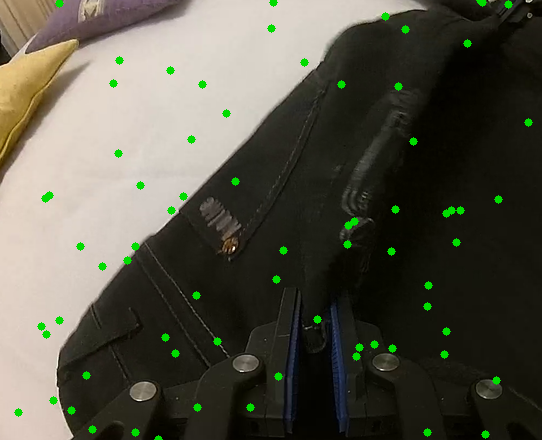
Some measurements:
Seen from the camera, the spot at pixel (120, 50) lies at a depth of 51.0cm.
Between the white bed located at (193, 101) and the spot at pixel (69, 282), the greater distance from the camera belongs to the white bed located at (193, 101).
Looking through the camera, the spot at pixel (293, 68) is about 33.8cm away.
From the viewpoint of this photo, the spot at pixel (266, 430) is 6.4cm away.
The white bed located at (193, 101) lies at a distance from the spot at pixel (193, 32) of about 20.6cm.
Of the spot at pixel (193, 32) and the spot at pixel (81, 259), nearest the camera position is the spot at pixel (81, 259).
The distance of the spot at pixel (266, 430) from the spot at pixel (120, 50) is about 63.3cm.
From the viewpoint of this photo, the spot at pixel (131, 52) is 48.6cm away.
